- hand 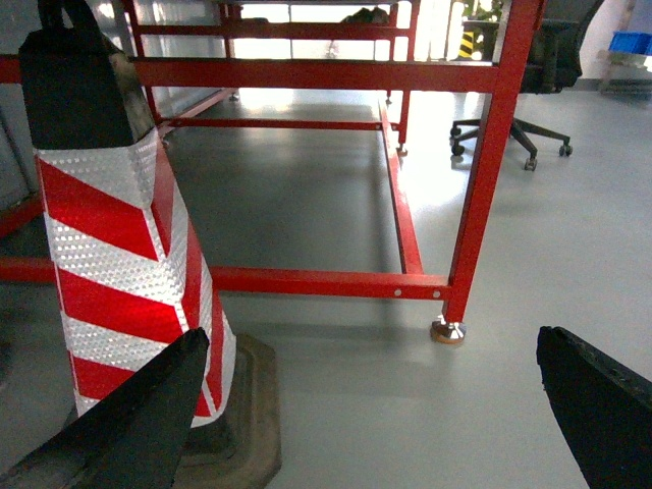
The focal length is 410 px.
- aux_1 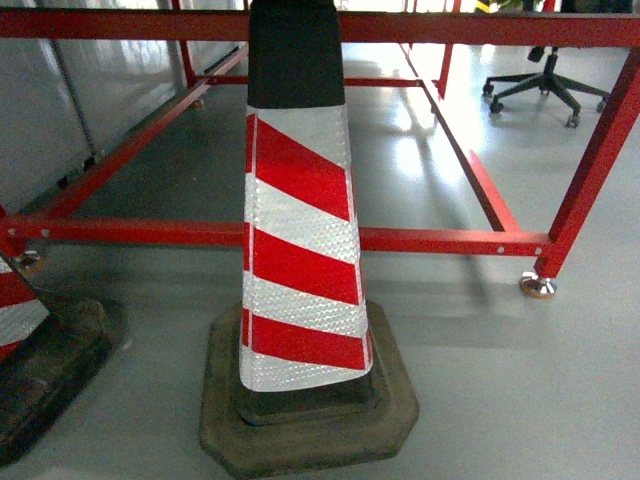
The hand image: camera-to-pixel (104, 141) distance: 43.6 cm
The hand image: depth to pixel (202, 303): 60.1 cm
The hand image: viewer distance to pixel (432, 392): 79.0 cm
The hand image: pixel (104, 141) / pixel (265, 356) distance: 52.3 cm
